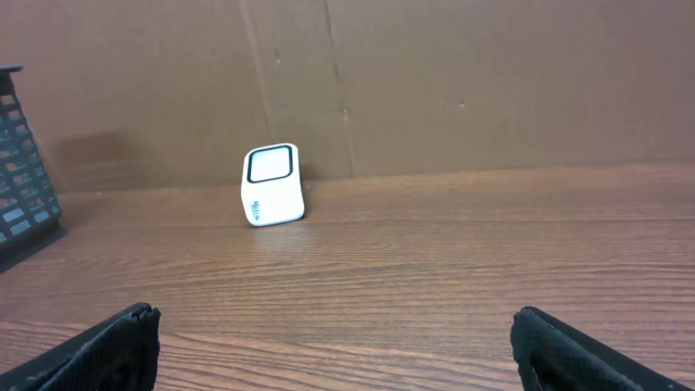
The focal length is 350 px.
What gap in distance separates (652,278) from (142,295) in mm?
546

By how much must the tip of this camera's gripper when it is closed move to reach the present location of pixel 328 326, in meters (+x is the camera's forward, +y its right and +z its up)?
(0.242, -0.015, -0.092)

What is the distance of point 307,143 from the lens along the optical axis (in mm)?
648

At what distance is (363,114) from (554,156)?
31.5cm

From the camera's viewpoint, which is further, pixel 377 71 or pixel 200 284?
pixel 377 71

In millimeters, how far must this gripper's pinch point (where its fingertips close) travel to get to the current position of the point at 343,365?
229

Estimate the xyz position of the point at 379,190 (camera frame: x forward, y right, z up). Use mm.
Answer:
(585, 58, 6)

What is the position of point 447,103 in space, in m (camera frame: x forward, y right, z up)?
(0.561, 0.165, 0.144)

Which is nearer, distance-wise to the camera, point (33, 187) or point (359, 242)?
point (359, 242)

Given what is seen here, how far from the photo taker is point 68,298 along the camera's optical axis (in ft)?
1.47

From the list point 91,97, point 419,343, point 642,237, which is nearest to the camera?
point 419,343

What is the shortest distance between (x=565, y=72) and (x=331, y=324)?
477 mm

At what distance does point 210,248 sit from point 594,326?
454mm

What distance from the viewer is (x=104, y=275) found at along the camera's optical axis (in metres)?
0.48

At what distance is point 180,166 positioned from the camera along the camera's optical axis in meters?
0.74

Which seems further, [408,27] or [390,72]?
[390,72]

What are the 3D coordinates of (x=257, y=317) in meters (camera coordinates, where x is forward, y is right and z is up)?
(0.363, -0.089, -0.128)

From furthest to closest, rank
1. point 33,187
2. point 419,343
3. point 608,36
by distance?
point 33,187 > point 608,36 > point 419,343

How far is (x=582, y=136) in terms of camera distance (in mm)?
535

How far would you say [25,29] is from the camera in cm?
68.9

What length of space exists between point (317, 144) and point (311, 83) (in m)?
0.11

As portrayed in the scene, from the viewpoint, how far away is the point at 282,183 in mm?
521

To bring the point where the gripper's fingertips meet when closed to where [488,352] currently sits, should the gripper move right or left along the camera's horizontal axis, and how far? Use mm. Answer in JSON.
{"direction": "right", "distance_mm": 117}

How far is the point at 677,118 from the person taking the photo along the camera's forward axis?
497 millimetres

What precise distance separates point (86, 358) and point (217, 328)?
321 mm

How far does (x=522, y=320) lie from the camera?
0.09 metres

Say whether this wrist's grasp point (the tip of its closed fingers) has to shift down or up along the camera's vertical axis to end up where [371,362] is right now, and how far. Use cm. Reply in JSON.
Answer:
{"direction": "down", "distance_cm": 10.6}
